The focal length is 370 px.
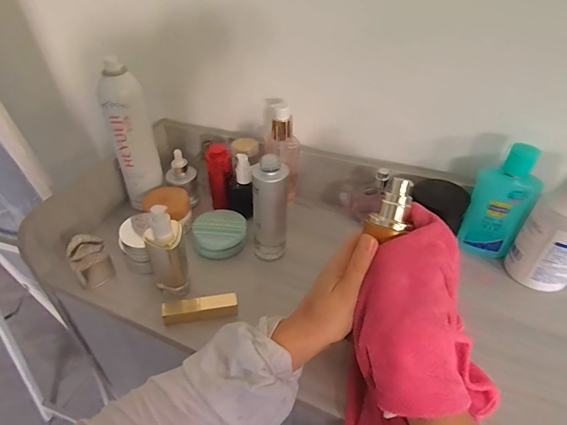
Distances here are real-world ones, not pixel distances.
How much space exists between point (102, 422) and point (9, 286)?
1.531 m

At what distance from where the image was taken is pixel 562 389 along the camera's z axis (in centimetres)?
38.8

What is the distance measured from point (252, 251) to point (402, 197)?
23.8 cm

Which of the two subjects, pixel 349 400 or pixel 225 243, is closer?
pixel 349 400

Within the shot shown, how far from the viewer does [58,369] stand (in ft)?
3.945

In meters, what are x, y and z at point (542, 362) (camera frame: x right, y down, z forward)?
(0.268, 0.157, 0.408)

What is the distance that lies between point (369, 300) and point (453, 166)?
27.7 cm

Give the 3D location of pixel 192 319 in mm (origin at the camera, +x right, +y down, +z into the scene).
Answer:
(-106, 124, 413)

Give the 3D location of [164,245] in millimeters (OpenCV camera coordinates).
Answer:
(-132, 37, 391)

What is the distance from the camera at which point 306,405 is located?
1.158 feet

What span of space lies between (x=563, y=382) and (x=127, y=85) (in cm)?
58.1

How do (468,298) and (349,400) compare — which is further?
(468,298)

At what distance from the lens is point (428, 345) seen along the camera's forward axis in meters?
0.294

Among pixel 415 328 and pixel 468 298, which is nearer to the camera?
pixel 415 328

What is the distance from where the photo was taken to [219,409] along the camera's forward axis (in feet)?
1.021

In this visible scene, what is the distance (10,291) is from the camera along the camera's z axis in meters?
1.447

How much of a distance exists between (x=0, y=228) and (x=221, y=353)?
67.3 centimetres

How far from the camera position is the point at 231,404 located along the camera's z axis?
312mm

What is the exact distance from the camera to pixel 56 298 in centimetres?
48.4

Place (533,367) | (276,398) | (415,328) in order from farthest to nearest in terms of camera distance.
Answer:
(533,367)
(276,398)
(415,328)

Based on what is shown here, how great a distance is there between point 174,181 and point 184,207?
50 mm

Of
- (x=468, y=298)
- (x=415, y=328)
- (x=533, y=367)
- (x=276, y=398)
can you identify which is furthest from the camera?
(x=468, y=298)

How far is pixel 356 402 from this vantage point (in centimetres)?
34.3
